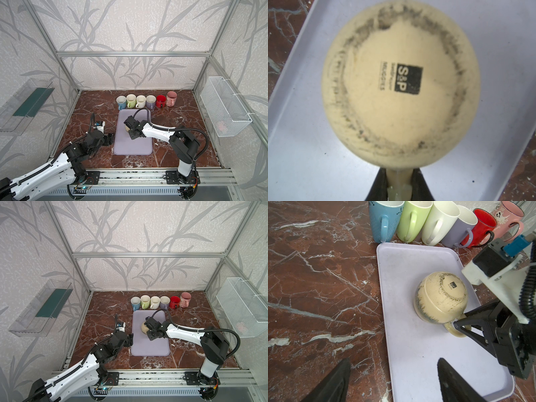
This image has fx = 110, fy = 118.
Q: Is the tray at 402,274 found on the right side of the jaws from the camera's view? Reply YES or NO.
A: YES.
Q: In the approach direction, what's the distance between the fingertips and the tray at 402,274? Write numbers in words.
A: Two hundred forty millimetres.
